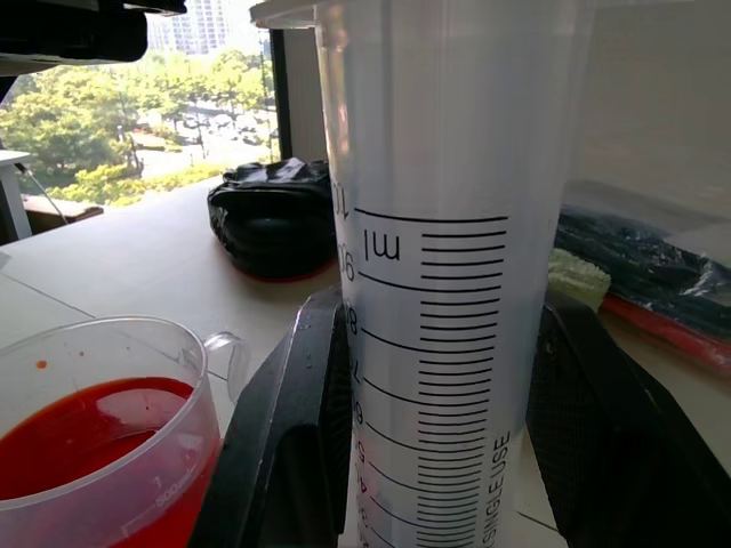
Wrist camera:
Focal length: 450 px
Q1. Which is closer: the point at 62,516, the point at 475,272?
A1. the point at 475,272

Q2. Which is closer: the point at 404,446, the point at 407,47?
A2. the point at 407,47

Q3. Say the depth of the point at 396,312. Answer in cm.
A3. 6.6cm

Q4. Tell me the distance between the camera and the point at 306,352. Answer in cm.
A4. 6.9cm

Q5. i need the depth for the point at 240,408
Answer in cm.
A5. 6.2cm

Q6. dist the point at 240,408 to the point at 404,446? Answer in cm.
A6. 3.0cm

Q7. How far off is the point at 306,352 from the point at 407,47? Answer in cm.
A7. 4.4cm

